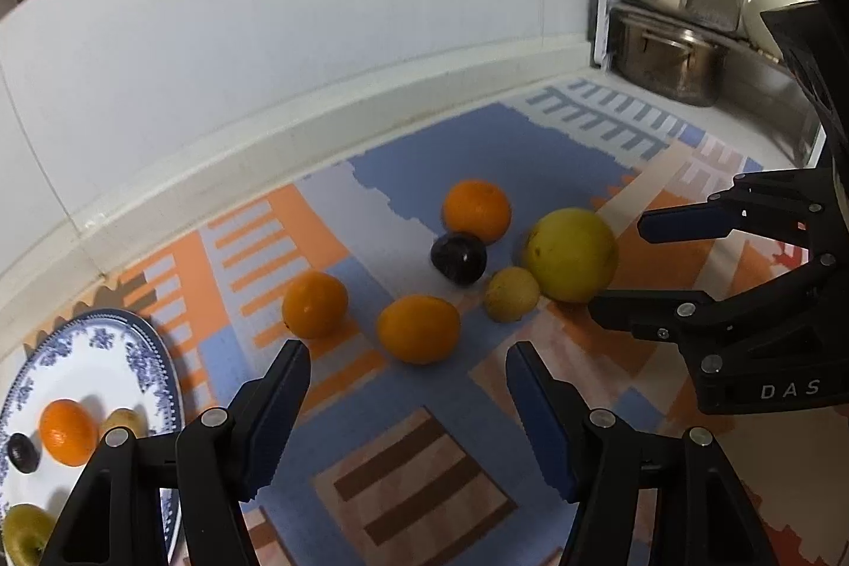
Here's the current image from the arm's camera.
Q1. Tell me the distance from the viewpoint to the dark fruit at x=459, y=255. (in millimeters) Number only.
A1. 185

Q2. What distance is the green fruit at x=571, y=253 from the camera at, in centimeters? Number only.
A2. 15.6

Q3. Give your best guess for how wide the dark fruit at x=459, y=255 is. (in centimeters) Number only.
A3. 3.0

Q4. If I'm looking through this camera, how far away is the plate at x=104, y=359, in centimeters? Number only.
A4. 16.7

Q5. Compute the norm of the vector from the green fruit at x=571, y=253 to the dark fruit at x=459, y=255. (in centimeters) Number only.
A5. 5.7

